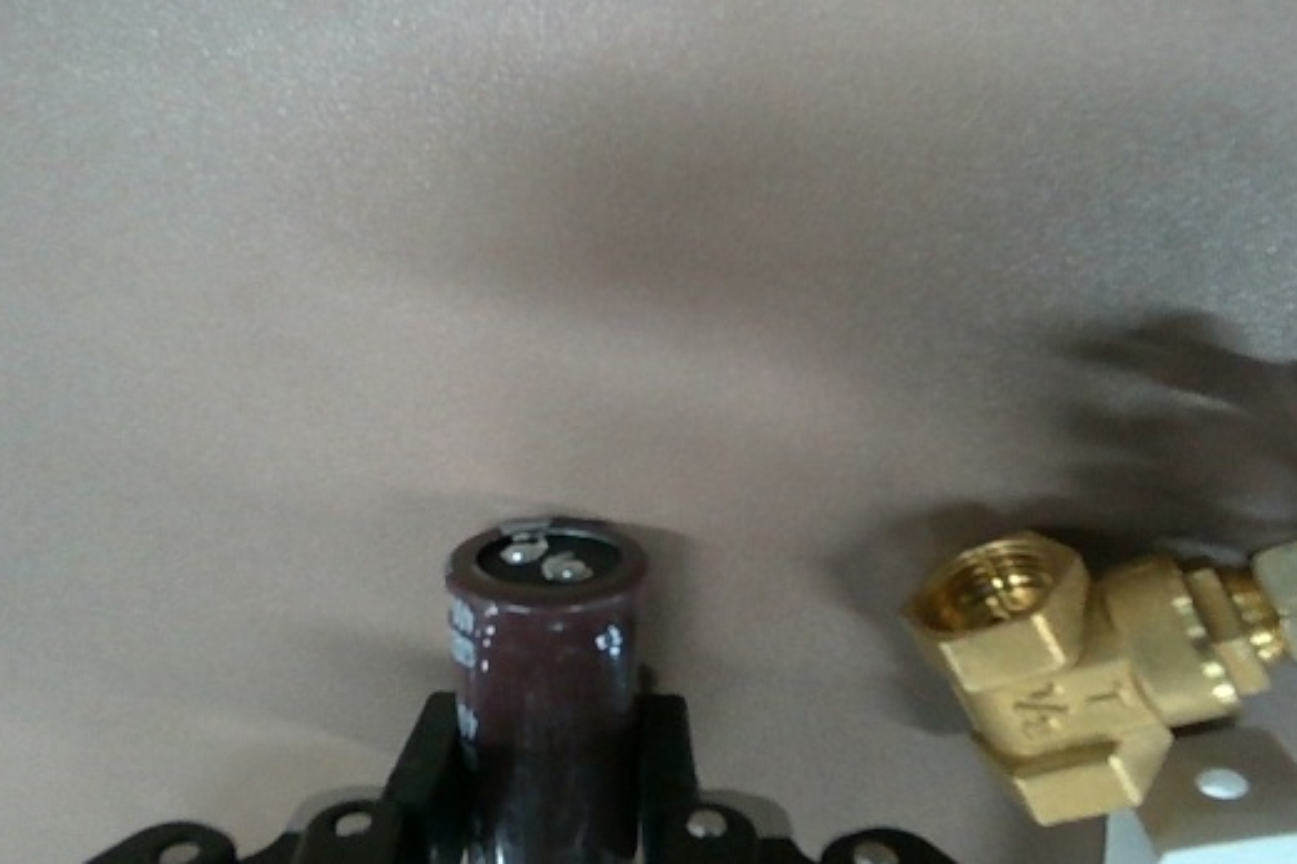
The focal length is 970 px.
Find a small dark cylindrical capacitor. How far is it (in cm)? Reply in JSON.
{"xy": [546, 593], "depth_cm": 13.1}
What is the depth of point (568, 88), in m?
0.137
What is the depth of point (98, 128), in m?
0.144
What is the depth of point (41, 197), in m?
0.147
